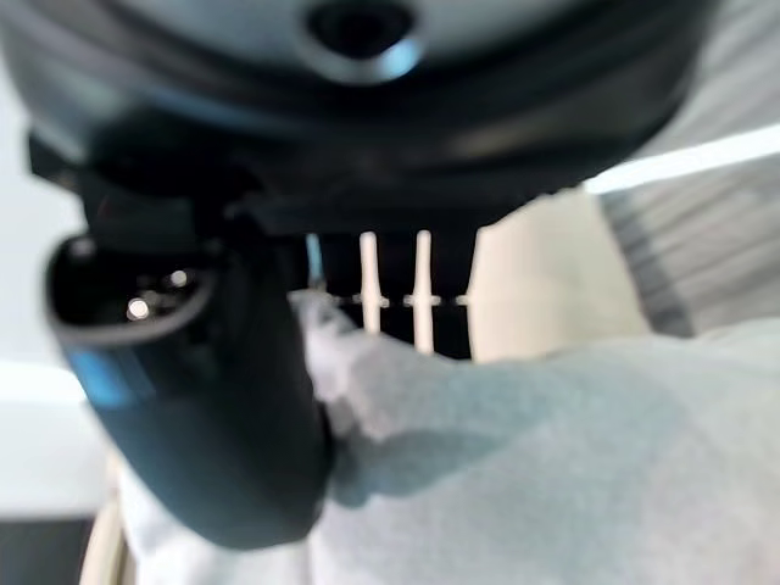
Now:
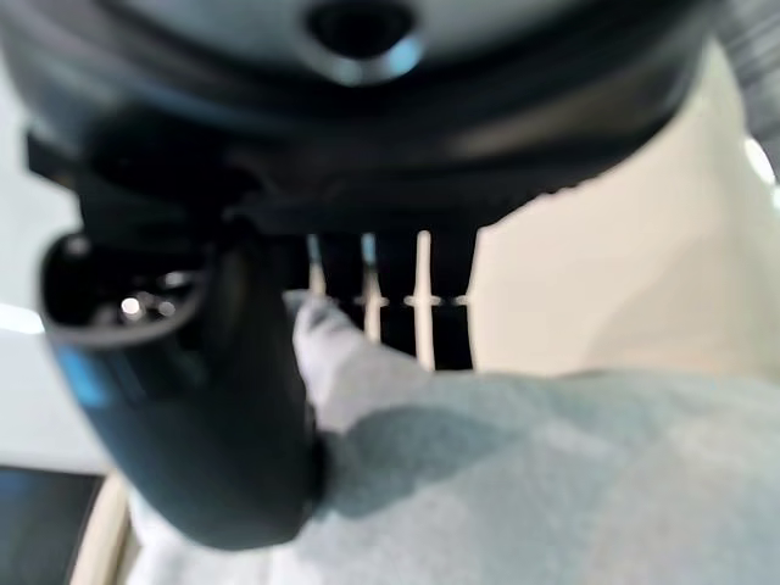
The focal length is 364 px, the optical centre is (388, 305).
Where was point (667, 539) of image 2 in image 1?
hidden
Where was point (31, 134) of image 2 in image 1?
on the gripper
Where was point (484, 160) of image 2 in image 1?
on the gripper
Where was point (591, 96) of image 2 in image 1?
on the gripper
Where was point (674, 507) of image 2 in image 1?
hidden
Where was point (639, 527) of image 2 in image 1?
hidden
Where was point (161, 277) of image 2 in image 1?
on the gripper
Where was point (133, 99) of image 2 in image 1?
on the gripper
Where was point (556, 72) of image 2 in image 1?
on the gripper
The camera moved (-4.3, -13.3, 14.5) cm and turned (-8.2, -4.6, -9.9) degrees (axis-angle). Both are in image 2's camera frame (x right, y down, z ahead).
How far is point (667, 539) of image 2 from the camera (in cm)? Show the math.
Same point in image 1: hidden, so can't triangulate
Estimated depth ≈ 9.7 cm
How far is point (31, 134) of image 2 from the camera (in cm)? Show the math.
Same point in image 1: it moves with the camera, so can't triangulate
Estimated depth ≈ 5.8 cm
